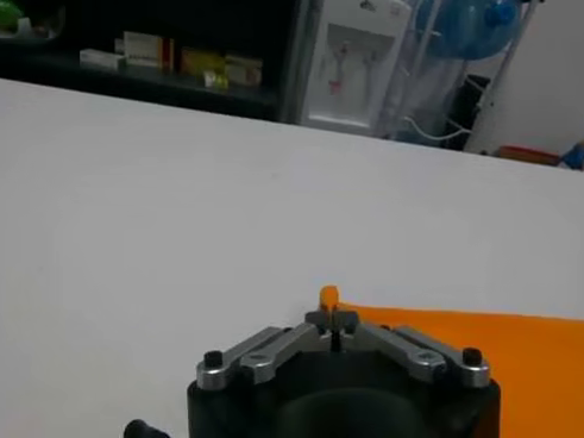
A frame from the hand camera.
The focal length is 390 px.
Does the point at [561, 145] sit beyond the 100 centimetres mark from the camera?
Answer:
Yes.
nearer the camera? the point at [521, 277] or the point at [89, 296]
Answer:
The point at [89, 296].
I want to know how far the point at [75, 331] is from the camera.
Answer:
18.9 centimetres.
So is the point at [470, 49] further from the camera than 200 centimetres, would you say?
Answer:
No.
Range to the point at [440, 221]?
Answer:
33.4 centimetres.
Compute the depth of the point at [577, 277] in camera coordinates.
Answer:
30.4 centimetres.
